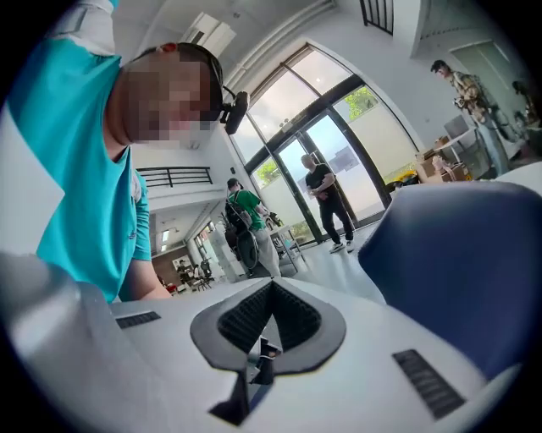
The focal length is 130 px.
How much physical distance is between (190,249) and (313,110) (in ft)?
22.818

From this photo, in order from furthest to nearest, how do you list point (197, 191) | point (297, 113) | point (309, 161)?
point (197, 191), point (297, 113), point (309, 161)

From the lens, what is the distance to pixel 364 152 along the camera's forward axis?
189.2cm

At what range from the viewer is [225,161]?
136.81 inches

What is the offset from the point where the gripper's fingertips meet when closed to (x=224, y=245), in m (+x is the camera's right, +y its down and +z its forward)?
(-1.405, 0.805, 3.448)

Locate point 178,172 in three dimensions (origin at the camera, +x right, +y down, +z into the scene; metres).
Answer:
(-2.699, -1.234, 3.056)

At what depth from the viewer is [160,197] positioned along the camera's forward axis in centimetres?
234.0

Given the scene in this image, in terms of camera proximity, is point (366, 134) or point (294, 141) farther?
point (294, 141)

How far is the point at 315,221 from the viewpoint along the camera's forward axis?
2.762 meters

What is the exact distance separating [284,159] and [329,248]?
2.156 meters

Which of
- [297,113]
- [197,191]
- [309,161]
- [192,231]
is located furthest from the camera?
[192,231]

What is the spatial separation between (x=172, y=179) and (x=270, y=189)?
271.5 centimetres

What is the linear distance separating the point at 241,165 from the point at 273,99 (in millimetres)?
1974

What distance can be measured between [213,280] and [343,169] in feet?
19.763

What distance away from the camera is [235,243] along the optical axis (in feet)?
9.077

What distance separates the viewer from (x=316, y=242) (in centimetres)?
281.1

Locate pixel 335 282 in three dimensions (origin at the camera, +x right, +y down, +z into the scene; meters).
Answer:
(0.670, 0.717, 1.210)

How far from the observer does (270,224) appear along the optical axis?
263.8cm

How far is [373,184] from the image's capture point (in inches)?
77.92

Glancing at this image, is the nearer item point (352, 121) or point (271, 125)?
point (352, 121)

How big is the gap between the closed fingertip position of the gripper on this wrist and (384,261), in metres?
0.280

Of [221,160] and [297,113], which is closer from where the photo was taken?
[297,113]

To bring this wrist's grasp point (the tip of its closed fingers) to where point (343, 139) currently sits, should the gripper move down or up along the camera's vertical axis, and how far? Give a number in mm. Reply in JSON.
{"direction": "up", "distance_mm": 1514}

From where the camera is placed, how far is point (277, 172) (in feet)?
9.958

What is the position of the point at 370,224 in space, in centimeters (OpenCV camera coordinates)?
(185.2, 15.8, 210.6)

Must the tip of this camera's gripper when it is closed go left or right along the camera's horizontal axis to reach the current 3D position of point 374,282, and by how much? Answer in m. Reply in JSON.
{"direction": "right", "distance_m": 0.284}

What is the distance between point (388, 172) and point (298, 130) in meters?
1.966
